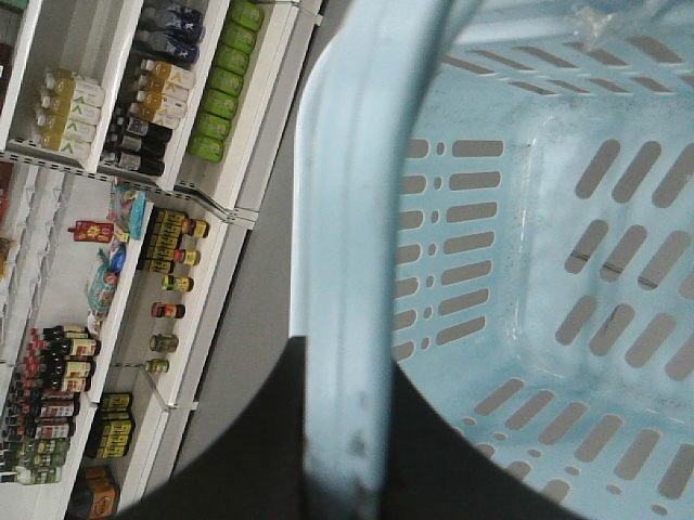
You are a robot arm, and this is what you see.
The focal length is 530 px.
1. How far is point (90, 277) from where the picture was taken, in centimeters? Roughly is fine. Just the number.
238
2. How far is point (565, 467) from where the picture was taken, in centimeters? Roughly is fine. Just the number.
25
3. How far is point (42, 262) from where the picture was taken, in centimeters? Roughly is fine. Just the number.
227
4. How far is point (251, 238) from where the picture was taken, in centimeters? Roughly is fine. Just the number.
236
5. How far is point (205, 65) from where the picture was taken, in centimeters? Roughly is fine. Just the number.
208
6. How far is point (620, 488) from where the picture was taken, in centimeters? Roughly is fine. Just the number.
24
